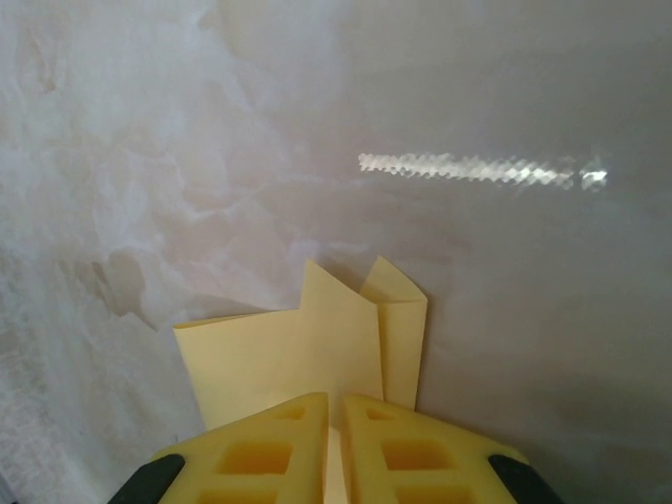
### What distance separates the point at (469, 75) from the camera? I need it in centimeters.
I'd estimate 6 cm.

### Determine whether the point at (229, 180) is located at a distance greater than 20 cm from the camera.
no

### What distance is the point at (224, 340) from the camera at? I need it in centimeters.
The camera is 11 cm from the point at (224, 340).

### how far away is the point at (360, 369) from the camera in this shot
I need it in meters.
0.08 m from the camera.

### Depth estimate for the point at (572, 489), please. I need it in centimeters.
The point at (572, 489) sits about 6 cm away.

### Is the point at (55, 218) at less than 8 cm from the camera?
no

